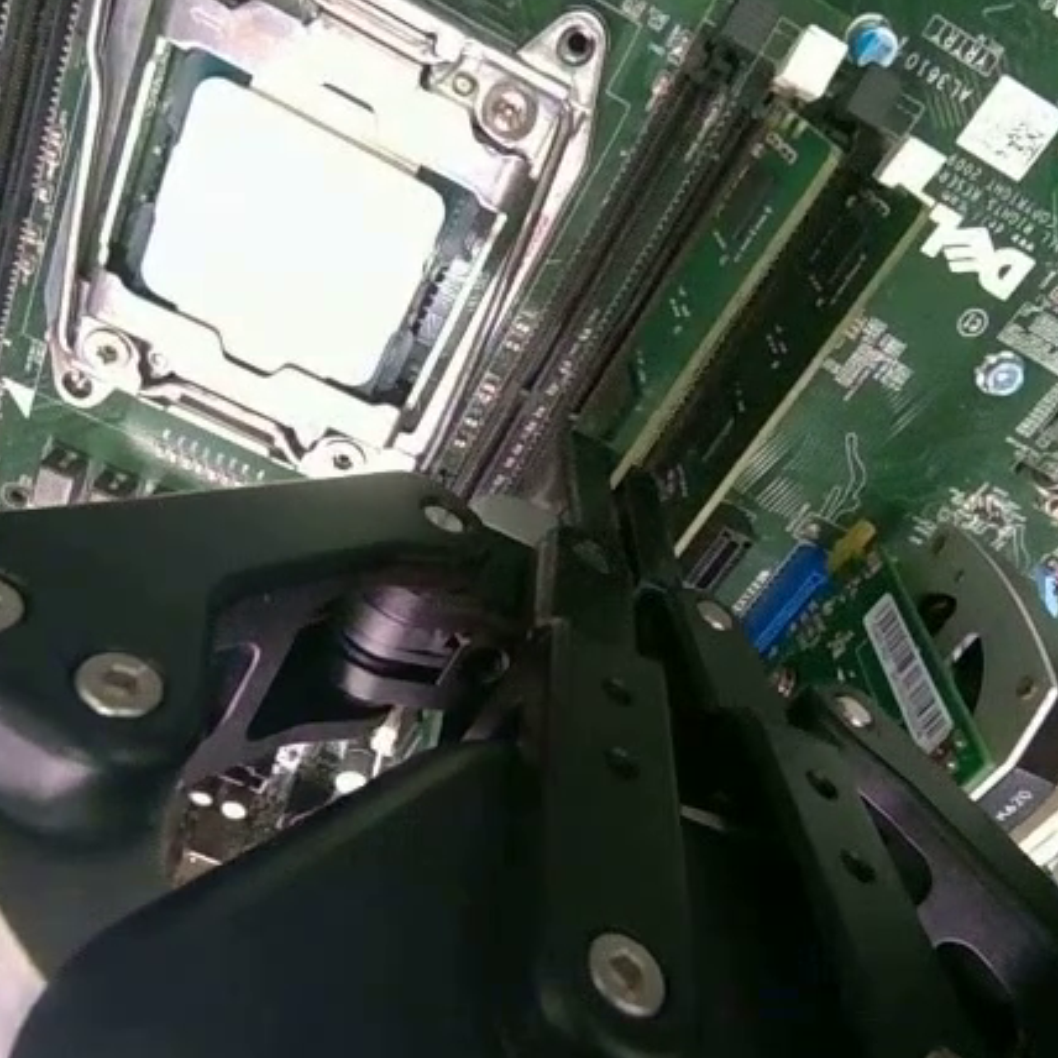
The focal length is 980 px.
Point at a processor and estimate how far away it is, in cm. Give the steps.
Position in the image: (287, 216)
Endpoints: (162, 179), (405, 311)
Apparent size = √((405 − 162)² + (311 − 179)²) = 277 px
Actual size ≈ 4.4 cm
Depth = focal length × actual size ÷ apparent size = 980 × 4.4 ÷ 277 = 15.6 cm
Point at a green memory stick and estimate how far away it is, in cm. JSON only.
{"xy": [725, 268], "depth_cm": 15.3}
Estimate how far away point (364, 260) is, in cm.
16.3
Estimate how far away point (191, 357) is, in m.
0.175
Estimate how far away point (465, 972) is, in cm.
6.8
